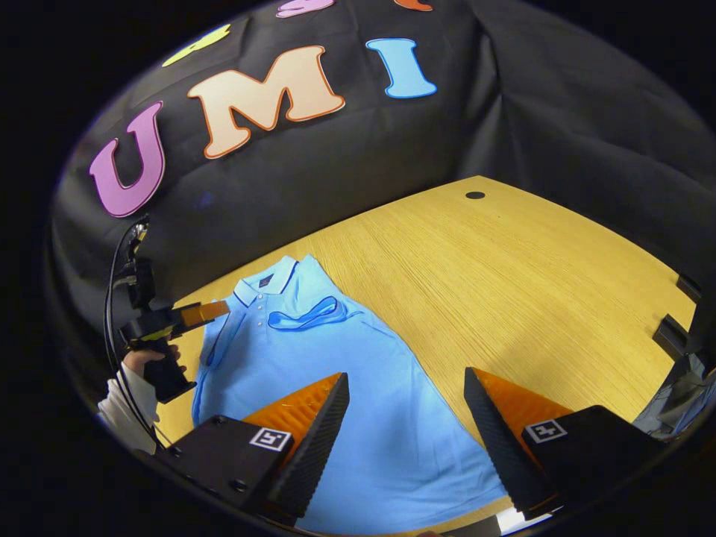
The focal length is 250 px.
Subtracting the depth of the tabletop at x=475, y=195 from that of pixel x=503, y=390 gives -45.9cm.
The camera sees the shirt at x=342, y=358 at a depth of 28.7cm.
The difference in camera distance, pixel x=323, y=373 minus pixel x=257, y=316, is -12.9cm.
